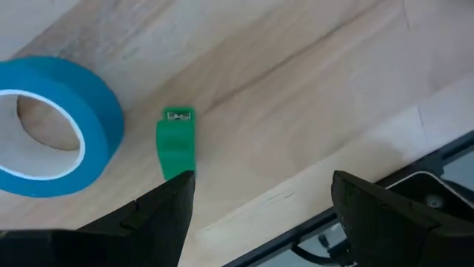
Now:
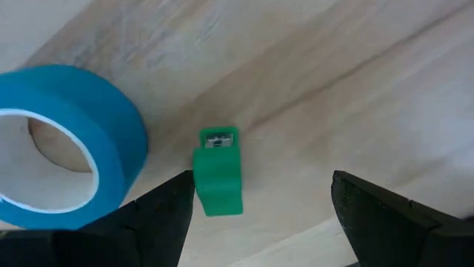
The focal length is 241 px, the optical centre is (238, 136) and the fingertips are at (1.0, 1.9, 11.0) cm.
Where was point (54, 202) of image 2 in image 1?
[43, 171]
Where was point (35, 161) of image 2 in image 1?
[23, 140]
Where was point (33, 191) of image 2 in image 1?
[24, 162]
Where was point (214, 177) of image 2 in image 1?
[173, 146]
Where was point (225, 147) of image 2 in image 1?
[184, 121]
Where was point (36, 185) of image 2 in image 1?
[27, 159]
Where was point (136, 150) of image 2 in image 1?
[115, 128]
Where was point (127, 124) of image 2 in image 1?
[108, 105]
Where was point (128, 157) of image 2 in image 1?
[109, 131]
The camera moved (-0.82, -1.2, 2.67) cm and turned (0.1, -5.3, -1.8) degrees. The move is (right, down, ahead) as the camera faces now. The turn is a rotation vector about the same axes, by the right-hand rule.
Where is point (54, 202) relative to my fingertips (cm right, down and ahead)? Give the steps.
Same point in image 1: (43, 171)
Lens distortion: small
Without the rotation = (43, 171) rotated by (-0.1, 5.3, 1.8) degrees = (76, 164)
Parallax in y = 164 − 202 = -38 px
Pixels from centre = 164 − 136 = 28 px
Depth = (focal length × move down − pixels from centre × move ahead) / parallax = (241 × (-1.2) − 28 × 2.67) / (-38) = (-289.2 − 74.76) / (-38) = -363.96 / (-38) = 9.6 cm
Right of the camera ≈ -7.5 cm
Down from the camera ≈ 2.7 cm
From the fingertips = (right, down, depth) − fingertips = (-7.5, 2.7, 9.6) − (1.0, 1.9, 11.0) = (-8.5, 0.8, -1.4) cm
Is that point where the fingertips would close? no
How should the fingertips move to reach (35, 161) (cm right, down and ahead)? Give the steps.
Same point in image 1: (23, 140)
Lens distortion: small
Without the rotation = (23, 140) rotated by (-0.1, 5.3, 1.8) degrees = (60, 134)
Parallax in y = 134 − 161 = -27 px
Pixels from centre = 134 − 136 = -2 px
Depth = (focal length × move down − pixels from centre × move ahead) / parallax = (241 × (-1.2) − (-2) × 2.67) / (-27) = (-289.2 − (-5.34)) / (-27) = -283.86 / (-27) = 10.5 cm
Right of the camera ≈ -9.0 cm
Down from the camera ≈ 1.1 cm
From the fingertips = (right, down, depth) − fingertips = (-9.0, 1.1, 10.5) − (1.0, 1.9, 11.0) = (-10.0, -0.8, -0.5) cm
Is that point where the fingertips would close? no
